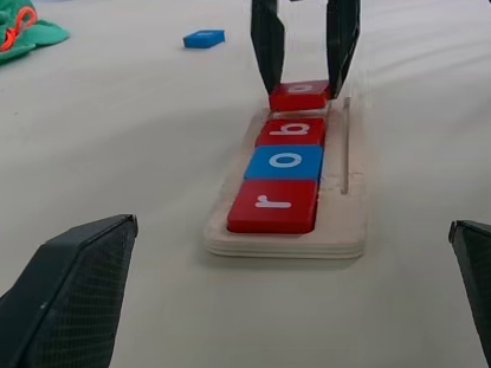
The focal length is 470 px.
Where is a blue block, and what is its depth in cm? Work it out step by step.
Pixel: (204, 37)
Edges: (183, 39), (224, 39)
Apparent size = 224 − 183 = 41 px
Actual size ≈ 3.6 cm
Depth = focal length × actual size / apparent size = 470 × 3.6 / 41 = 41.3 cm
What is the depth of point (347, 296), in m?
0.151
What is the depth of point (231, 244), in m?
0.171
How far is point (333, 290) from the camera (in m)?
0.154
